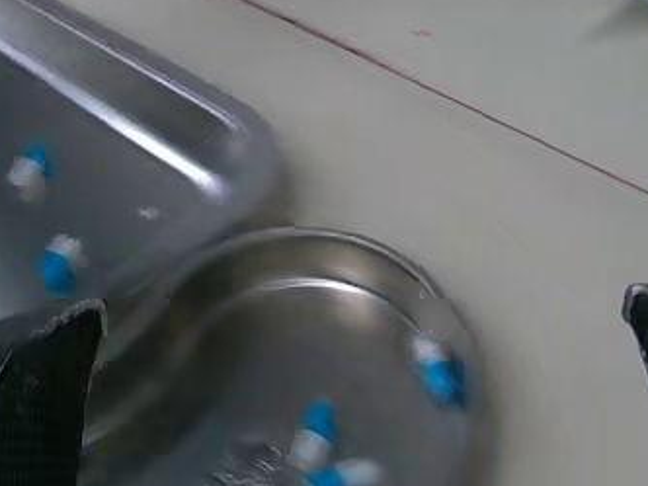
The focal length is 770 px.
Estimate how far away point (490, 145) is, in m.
0.296
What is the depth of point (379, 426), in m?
0.216
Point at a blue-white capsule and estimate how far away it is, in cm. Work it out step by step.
Location: (315, 442)
Edges: (302, 470), (329, 405)
Size in the image = sqrt((329 - 302)^2 + (470 - 405)^2) = 70 px
Real size ≈ 2.0 cm
Distance = focal length * real size / size in the image = 770 * 2.0 / 70 = 22.0 cm
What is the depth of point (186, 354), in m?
0.236
